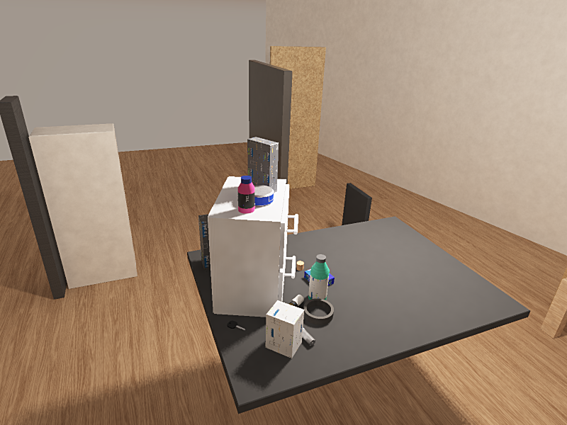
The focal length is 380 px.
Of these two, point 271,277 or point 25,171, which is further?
point 25,171

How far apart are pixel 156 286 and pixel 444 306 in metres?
1.956

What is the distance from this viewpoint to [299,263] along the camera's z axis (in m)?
1.379

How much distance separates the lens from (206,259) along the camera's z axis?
1.338 m

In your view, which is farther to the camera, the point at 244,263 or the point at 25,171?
the point at 25,171

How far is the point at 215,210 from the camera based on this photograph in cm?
105.8

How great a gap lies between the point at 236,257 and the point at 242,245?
45mm

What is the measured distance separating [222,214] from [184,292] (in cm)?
168.4

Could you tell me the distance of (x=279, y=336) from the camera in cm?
100.8

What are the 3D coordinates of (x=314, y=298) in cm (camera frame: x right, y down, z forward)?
(9.8, 27.5, 121.8)

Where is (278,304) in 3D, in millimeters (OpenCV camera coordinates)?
(-14, 249, 1035)

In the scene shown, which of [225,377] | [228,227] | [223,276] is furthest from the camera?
[225,377]

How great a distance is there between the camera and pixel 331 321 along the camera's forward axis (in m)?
1.154

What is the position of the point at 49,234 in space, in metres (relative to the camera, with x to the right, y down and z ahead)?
(-1.415, 0.135, 2.302)

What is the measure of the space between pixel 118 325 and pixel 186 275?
22.95 inches

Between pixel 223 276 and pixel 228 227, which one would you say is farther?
pixel 223 276

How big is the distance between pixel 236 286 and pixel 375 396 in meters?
1.200

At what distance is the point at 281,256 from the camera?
1.076 m

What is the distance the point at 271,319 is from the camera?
99.8 cm

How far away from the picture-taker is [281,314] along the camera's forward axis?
1.000 m

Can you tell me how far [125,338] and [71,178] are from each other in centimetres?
98.8

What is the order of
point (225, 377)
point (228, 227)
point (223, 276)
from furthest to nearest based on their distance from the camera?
point (225, 377), point (223, 276), point (228, 227)

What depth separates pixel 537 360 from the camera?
6.996 feet
